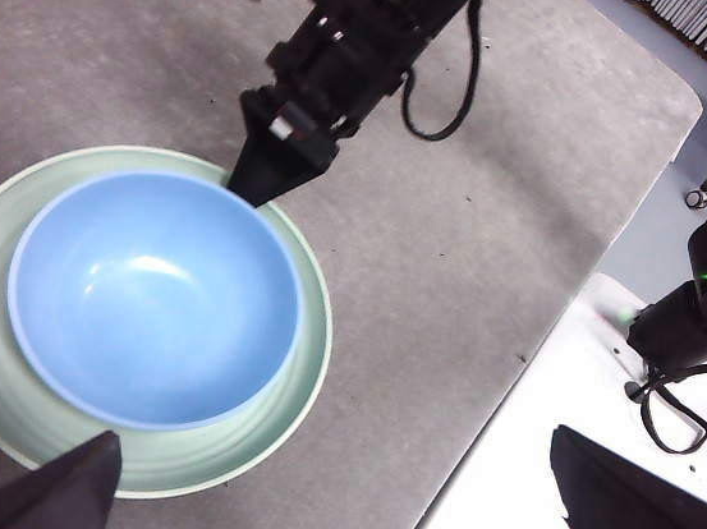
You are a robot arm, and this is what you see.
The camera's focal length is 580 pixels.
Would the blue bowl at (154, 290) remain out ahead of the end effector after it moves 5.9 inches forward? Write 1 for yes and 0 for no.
1
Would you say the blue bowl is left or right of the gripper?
left
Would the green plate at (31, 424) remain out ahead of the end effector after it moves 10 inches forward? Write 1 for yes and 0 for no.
0
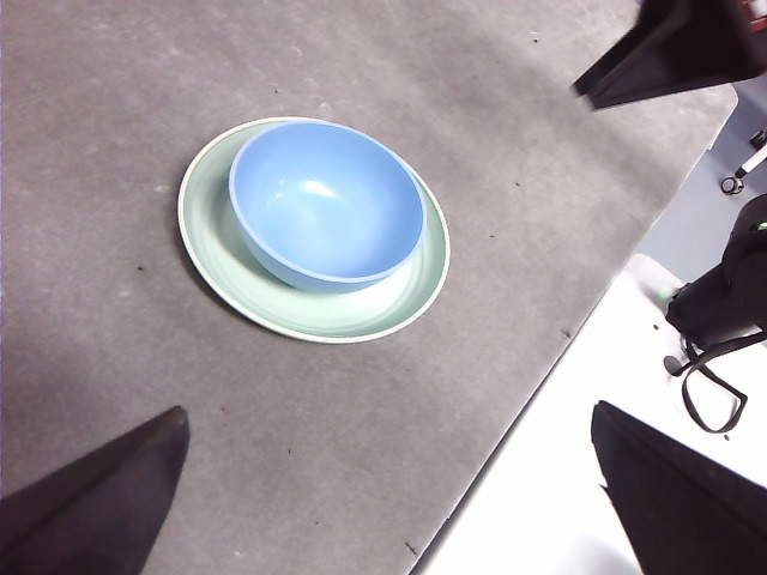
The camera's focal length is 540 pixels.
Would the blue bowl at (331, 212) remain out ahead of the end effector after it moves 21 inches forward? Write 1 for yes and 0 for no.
0
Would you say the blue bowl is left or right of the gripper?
left
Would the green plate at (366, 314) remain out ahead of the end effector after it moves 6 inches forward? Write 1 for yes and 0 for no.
1
